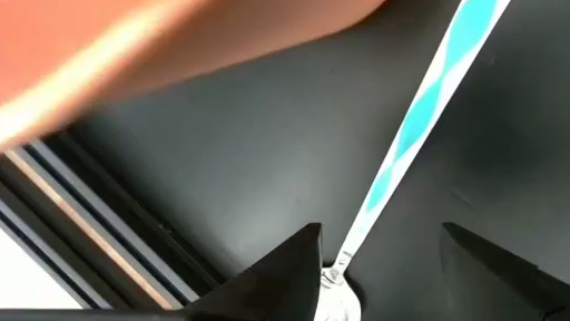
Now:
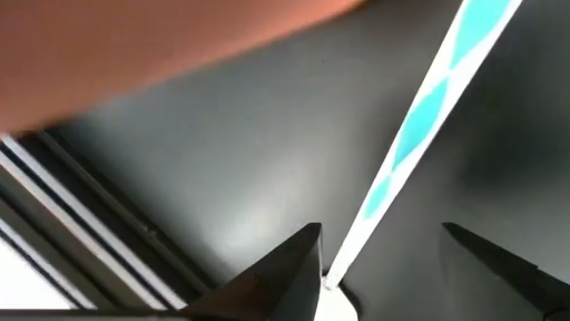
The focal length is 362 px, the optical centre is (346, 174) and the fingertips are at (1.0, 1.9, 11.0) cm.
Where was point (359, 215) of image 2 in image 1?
[362, 209]
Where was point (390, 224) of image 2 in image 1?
[391, 217]
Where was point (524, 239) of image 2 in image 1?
[516, 230]
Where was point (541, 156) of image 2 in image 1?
[528, 155]
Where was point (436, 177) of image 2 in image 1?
[434, 174]
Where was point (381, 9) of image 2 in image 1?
[382, 27]
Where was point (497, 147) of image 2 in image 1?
[488, 146]
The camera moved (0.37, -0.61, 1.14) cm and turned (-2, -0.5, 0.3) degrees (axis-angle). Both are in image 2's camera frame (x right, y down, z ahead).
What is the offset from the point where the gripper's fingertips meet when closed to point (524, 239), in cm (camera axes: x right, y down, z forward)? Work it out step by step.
Match in image 1: (516, 230)
Lens distortion: small
With the camera's turn undone = (516, 230) rotated by (2, 0.5, -0.3) degrees = (519, 216)
Disparity in y = 216 − 239 = -23 px
Pixels from centre = 216 − 174 = 42 px
Depth = (focal length × move down − pixels from centre × move ahead) ÷ disparity = (362 × (-0.61) − 42 × 1.14) ÷ (-23) = (-220.82 − 47.88) ÷ (-23) = -268.7 ÷ (-23) = 11.7 cm
Right of the camera = (x − centre x) × depth ÷ focal length = (524 − 346) × 11.7 ÷ 362 = 5.8 cm
Down from the camera = (y − centre y) × depth ÷ focal length = (239 − 174) × 11.7 ÷ 362 = 2.1 cm
Offset = (right, down, depth) − fingertips = (5.8, 2.1, 11.7) − (1.0, 1.9, 11.0) = (4.8, 0.2, 0.7) cm
Between the fingers? maybe
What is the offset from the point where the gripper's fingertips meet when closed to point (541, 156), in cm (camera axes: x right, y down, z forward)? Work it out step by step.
Match in image 1: (528, 155)
Lens distortion: small
With the camera's turn undone = (528, 155) rotated by (2, 0.5, -0.3) degrees = (532, 141)
Disparity in y = 141 − 156 = -15 px
Pixels from centre = 141 − 174 = -33 px
Depth = (focal length × move down − pixels from centre × move ahead) ÷ disparity = (362 × (-0.61) − (-33) × 1.14) ÷ (-15) = (-220.82 − (-37.62)) ÷ (-15) = -183.2 ÷ (-15) = 12.2 cm
Right of the camera = (x − centre x) × depth ÷ focal length = (541 − 346) × 12.2 ÷ 362 = 6.6 cm
Down from the camera = (y − centre y) × depth ÷ focal length = (156 − 174) × 12.2 ÷ 362 = -0.6 cm
Offset = (right, down, depth) − fingertips = (6.6, -0.6, 12.2) − (1.0, 1.9, 11.0) = (5.6, -2.5, 1.2) cm
Between the fingers? no
